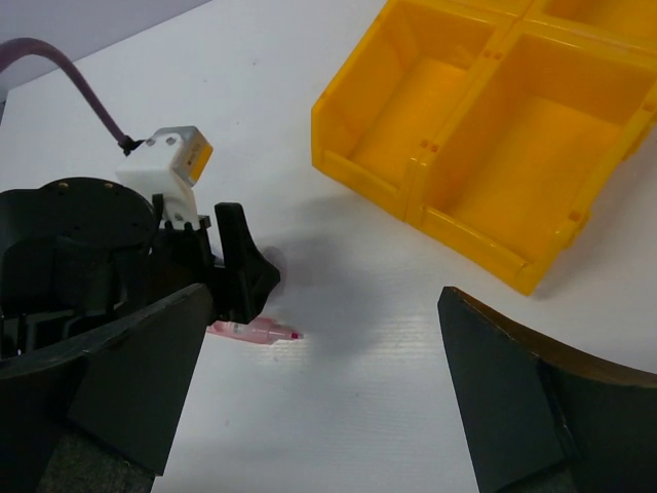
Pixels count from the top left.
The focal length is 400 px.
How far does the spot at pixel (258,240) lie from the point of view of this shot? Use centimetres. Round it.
45 cm

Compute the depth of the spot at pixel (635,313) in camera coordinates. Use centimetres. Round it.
30 cm

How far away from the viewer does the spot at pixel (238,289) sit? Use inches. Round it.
13 in

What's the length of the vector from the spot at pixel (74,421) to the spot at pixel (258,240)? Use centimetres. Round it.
38 cm

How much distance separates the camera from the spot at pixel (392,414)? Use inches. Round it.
14 in

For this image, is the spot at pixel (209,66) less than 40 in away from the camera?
yes

